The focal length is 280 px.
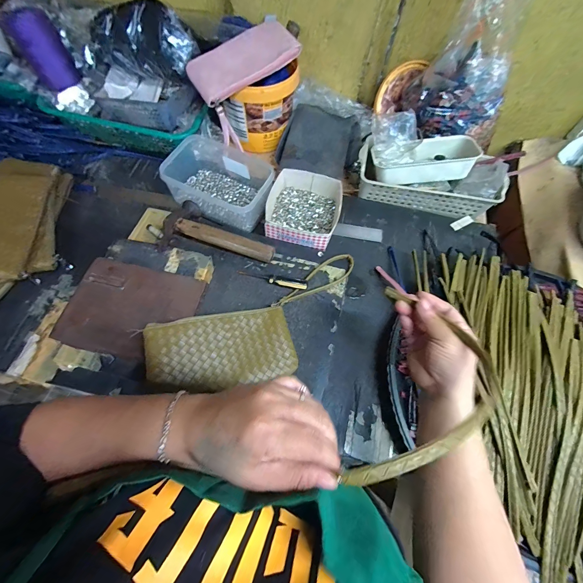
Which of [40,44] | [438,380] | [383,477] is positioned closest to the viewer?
[383,477]

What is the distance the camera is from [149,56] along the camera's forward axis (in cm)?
54.0

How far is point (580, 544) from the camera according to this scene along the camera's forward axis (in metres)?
0.35

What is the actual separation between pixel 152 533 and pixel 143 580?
0.02 metres

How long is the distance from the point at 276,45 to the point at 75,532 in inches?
27.56

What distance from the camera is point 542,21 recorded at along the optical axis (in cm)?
54.5

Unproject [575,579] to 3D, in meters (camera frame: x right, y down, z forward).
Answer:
(0.339, 0.344, 0.340)

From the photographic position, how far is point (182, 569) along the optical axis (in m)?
0.16

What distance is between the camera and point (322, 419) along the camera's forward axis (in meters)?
0.19

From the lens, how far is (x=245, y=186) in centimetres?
61.0

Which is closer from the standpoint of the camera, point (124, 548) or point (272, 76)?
point (124, 548)

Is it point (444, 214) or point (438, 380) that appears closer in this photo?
point (438, 380)

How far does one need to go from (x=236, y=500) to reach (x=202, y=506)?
0.071 ft

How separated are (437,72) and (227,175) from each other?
0.47 metres

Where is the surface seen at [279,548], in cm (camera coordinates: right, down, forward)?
(-0.8, 17.3, 19.1)

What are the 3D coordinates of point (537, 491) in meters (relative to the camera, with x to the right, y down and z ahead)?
(0.322, 0.261, 0.372)

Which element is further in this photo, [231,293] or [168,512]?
[231,293]

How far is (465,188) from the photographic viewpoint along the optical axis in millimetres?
583

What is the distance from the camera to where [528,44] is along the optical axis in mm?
576

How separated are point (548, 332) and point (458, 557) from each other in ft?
1.19

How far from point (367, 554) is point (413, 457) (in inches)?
2.86

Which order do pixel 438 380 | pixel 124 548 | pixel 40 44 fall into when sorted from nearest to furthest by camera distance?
1. pixel 124 548
2. pixel 438 380
3. pixel 40 44

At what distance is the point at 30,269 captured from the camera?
48.2 cm
